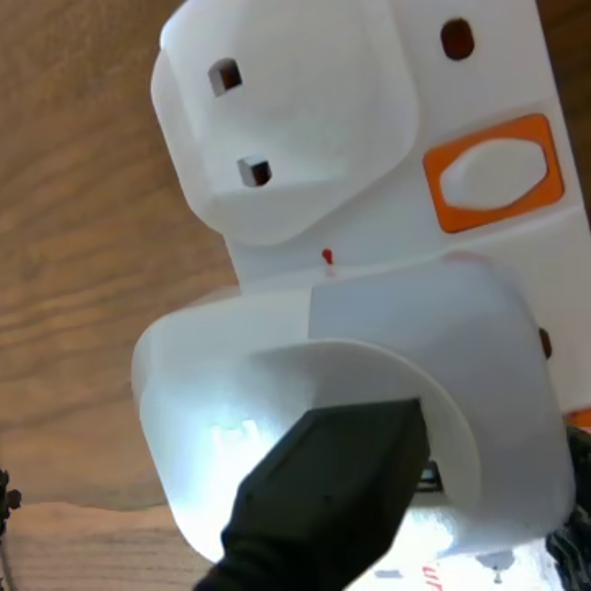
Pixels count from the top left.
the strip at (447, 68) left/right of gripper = right
